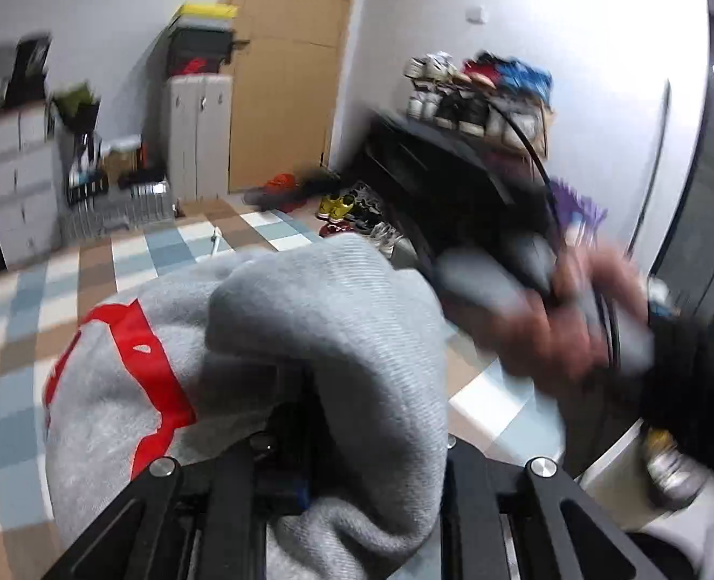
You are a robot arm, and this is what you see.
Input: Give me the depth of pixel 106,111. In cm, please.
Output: 108.8 cm
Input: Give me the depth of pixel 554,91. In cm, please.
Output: 104.9 cm
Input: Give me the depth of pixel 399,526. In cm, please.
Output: 6.4 cm
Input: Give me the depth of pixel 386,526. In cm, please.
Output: 6.5 cm
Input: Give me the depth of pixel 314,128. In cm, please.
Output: 195.7 cm
